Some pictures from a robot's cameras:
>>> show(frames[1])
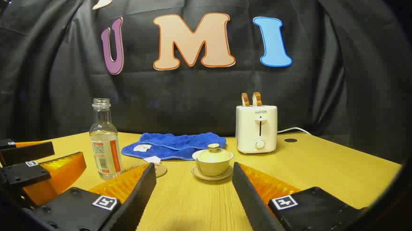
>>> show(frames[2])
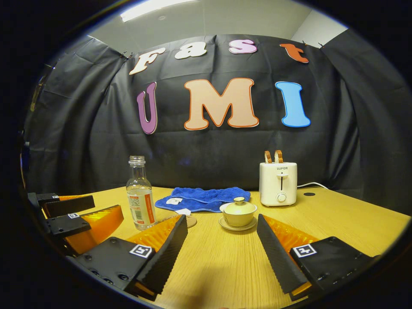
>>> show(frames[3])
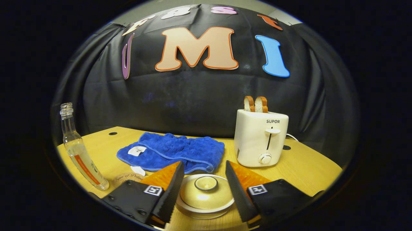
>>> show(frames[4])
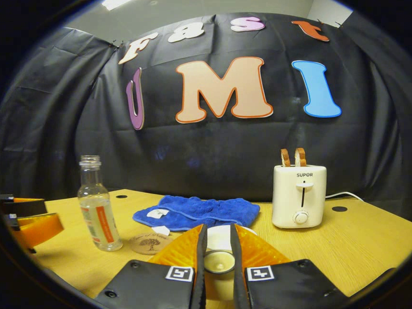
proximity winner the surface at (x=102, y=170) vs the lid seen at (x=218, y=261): the lid seen at (x=218, y=261)
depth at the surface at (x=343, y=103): 39 centimeters
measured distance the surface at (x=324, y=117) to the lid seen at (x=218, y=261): 60 centimeters
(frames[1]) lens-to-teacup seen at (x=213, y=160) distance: 30 centimeters
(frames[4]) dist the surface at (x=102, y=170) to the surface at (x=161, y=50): 87 centimeters
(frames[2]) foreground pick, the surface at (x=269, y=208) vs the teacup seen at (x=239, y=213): the teacup seen at (x=239, y=213)
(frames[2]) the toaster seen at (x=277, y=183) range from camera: 40 centimeters
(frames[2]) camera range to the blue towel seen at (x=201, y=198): 50 centimeters
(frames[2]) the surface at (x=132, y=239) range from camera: 8 centimeters
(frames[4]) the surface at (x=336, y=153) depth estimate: 41 centimeters
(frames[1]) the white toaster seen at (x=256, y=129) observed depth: 45 centimeters
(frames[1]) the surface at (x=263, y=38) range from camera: 60 centimeters
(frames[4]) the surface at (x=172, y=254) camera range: 8 centimeters
